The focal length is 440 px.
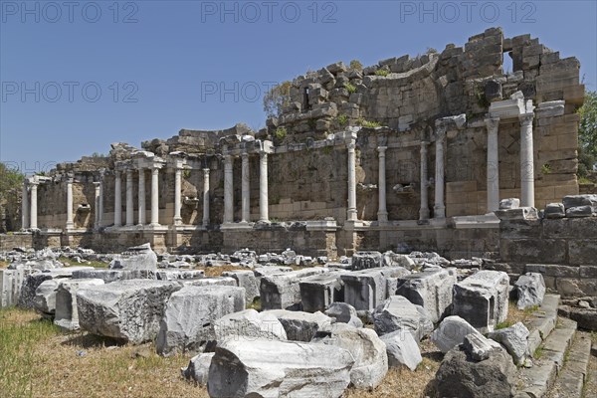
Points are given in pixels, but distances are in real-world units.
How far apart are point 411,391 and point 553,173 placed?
12168 millimetres

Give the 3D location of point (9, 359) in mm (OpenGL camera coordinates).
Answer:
(-3340, -1857, -5125)

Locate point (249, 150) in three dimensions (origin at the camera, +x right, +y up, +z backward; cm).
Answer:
(-228, 223, -2053)

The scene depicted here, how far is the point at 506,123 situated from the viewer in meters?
14.8

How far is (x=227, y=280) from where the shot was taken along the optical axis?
776 cm

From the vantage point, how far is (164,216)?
23.3 m

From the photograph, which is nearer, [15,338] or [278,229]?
[15,338]

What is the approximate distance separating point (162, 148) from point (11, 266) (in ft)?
38.7

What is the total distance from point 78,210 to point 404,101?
2066 cm

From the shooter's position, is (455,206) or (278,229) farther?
(278,229)

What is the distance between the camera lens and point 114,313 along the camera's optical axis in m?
5.52

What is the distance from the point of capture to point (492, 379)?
13.0ft

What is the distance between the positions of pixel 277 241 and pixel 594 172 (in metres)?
12.3

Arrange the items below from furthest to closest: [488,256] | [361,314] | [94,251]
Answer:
[94,251] > [488,256] > [361,314]

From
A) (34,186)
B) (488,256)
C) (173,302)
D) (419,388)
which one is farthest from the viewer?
(34,186)

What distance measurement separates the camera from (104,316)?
5535 mm

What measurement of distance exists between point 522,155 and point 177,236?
618 inches

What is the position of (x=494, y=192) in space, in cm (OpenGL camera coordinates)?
(640, 21, -1452)

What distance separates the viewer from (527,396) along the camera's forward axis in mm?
3945

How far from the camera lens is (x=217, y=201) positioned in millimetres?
22922

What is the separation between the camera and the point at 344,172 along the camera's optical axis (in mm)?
18406

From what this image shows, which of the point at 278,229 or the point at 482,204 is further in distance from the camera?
the point at 278,229

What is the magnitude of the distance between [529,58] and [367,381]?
46.7ft
